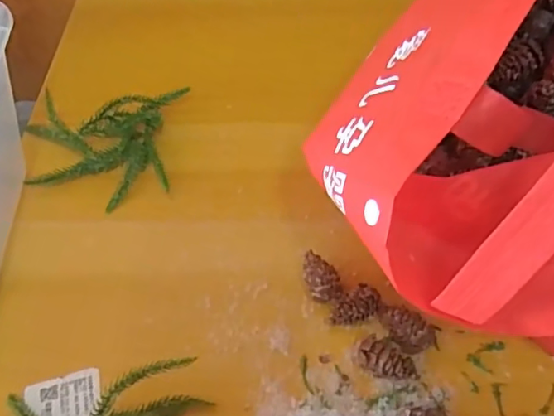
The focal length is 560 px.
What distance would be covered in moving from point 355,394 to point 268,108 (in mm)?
256

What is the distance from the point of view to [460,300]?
0.246 meters

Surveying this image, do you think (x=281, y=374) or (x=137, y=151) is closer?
(x=281, y=374)

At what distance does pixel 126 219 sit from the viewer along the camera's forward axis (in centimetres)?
42.8

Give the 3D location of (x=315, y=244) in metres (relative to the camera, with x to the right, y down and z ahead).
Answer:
(0.028, 0.025, 0.398)

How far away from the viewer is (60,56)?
539mm

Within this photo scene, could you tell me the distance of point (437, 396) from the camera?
33.6 cm

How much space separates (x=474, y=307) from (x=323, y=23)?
38.0cm

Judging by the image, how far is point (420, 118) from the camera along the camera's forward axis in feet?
0.819

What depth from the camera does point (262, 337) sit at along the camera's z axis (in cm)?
36.8

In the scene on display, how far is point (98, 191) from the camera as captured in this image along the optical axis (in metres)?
0.444

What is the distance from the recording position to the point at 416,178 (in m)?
0.265

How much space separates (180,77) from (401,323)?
0.304 m

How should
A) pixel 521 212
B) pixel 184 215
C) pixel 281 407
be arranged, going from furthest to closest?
pixel 184 215 > pixel 281 407 > pixel 521 212

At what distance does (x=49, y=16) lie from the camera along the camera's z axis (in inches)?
25.50

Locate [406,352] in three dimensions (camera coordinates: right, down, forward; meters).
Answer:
(0.080, 0.090, 0.349)

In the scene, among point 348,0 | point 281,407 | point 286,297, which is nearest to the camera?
point 281,407

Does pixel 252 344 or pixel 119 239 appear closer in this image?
pixel 252 344

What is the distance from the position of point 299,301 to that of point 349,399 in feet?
0.235

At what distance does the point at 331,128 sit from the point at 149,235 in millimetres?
179

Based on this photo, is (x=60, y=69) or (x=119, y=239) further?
(x=60, y=69)

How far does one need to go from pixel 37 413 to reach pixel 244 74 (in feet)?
1.066

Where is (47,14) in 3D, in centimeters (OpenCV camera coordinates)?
(-26.3, -22.2, 64.6)
